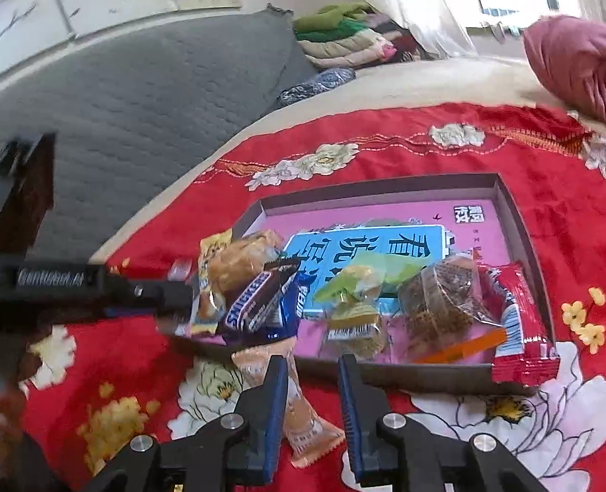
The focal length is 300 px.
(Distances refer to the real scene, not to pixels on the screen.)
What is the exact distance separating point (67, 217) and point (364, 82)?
1164 mm

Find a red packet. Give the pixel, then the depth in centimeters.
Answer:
(520, 326), 12.0 centimeters

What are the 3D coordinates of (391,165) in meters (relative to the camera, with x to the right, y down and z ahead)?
(0.120, -0.113, 0.389)

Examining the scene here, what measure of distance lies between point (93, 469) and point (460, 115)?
722 mm

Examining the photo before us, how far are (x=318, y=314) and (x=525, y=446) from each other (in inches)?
6.98

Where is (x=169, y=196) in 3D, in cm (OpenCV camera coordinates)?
(-32.8, -12.9, 68.1)

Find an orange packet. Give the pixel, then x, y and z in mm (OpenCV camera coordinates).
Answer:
(303, 418), at (0, 93, 142)

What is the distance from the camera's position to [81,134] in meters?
0.581

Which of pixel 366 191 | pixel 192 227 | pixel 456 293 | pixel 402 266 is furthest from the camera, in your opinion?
pixel 192 227

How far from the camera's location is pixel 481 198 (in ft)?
0.918

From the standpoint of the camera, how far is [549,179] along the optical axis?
25.1cm

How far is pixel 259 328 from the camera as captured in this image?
21.2 cm

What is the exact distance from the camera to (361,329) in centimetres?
17.5

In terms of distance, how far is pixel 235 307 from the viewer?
205 millimetres

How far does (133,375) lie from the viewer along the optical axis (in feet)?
0.770

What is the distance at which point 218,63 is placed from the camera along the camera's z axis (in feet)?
3.317

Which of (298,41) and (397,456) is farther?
(298,41)

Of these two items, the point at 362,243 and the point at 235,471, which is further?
the point at 362,243

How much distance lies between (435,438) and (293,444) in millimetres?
105
